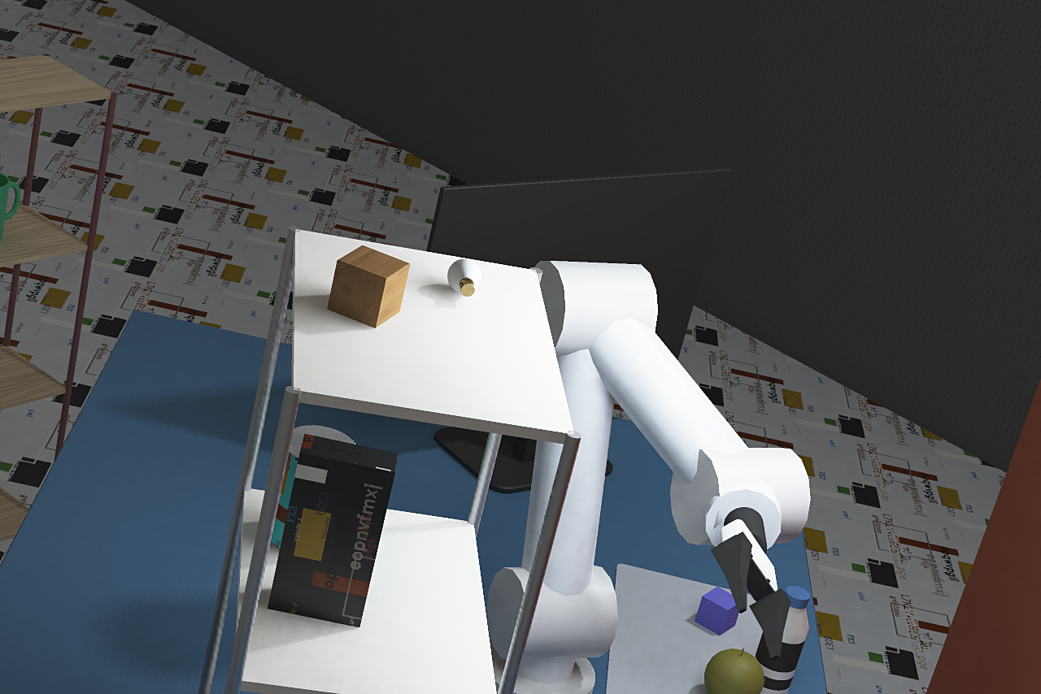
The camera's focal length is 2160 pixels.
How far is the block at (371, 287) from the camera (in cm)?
198.2
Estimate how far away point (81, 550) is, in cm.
256.5
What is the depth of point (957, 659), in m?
3.274
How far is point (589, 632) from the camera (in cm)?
244.0
